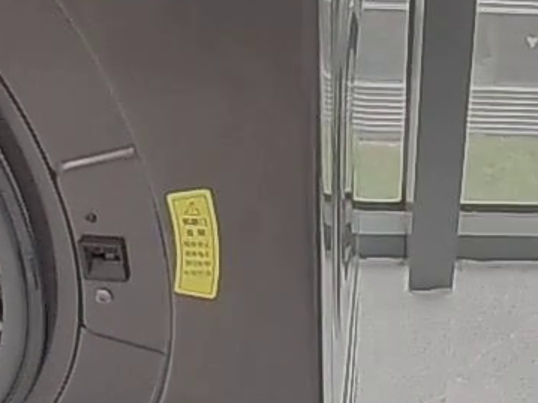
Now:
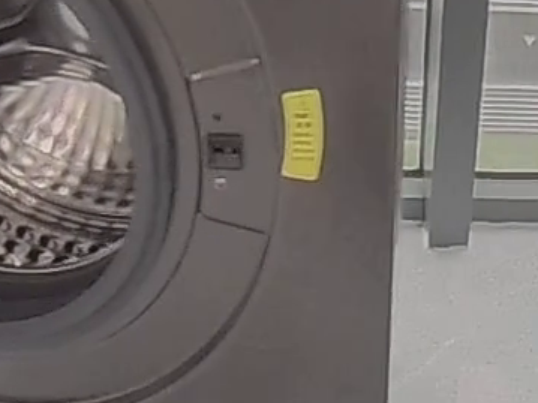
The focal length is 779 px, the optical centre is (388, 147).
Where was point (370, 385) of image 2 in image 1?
out of view
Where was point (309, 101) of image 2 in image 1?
[199, 203]
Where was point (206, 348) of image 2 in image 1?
out of view
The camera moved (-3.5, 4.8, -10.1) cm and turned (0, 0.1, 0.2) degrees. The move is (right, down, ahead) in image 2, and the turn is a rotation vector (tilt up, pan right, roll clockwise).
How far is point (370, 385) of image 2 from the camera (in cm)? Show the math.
In image 1: out of view, so can't triangulate
Depth ~ 51.2 cm
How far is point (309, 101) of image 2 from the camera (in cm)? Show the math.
In image 1: (199, 203)
Lens distortion: small
Corrected for the turn = (199, 203) rotated by (0, -0.1, -0.2) degrees = (198, 204)
Shift in x = 198 - 309 = -111 px
Pixels from centre = 198 - 388 = -190 px
Depth = (focal length * move right - pixels from centre * move ahead) / shift = (779 * (-3.5) - (-190) * (-10.1)) / (-111) = (-2726.5 - 1919) / (-111) = -4645.5 / (-111) = 41.9 cm
